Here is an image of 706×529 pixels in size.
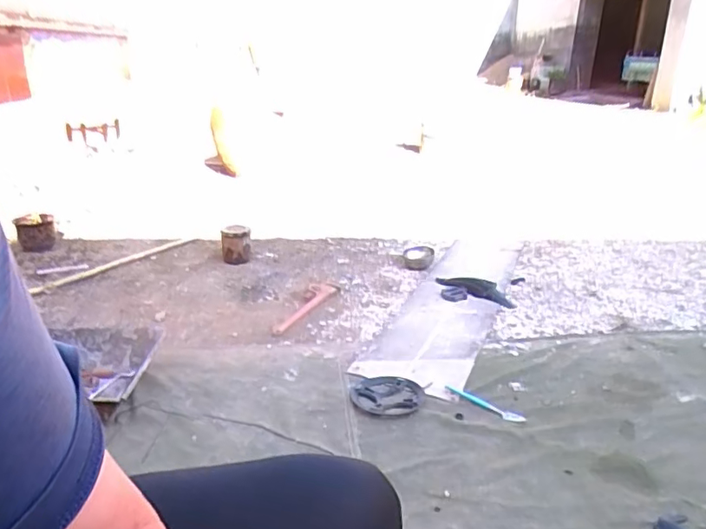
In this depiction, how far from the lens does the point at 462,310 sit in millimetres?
1763

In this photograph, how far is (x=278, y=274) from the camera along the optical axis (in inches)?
81.71

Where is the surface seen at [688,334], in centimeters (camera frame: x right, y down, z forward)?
(95.4, 19.9, 156.4)

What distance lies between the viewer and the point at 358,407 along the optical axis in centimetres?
129.2

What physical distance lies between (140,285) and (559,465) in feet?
5.090

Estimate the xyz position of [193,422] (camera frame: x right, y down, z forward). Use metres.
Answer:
(-0.368, 0.366, 1.271)

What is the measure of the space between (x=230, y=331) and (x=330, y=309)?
1.090 feet

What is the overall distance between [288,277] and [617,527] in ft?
4.450

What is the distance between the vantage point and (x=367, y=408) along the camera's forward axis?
1284mm

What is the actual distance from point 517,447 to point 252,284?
3.786 feet

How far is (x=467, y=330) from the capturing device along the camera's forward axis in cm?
163.1

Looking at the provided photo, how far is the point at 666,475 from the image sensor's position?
1.075 meters

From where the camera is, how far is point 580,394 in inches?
52.19

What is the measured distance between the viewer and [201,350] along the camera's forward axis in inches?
61.26

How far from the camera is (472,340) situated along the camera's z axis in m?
1.572

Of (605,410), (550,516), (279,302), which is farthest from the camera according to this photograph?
(279,302)

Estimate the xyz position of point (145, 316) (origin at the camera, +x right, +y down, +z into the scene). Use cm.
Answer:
(-68.1, 16.9, 180.2)

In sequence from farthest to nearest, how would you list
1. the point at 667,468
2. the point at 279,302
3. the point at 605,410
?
the point at 279,302, the point at 605,410, the point at 667,468

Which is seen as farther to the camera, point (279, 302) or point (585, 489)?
point (279, 302)

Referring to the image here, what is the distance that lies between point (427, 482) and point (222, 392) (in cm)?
54.8

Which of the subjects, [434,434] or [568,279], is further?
[568,279]

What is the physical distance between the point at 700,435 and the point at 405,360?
67.7cm

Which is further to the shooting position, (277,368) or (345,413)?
(277,368)
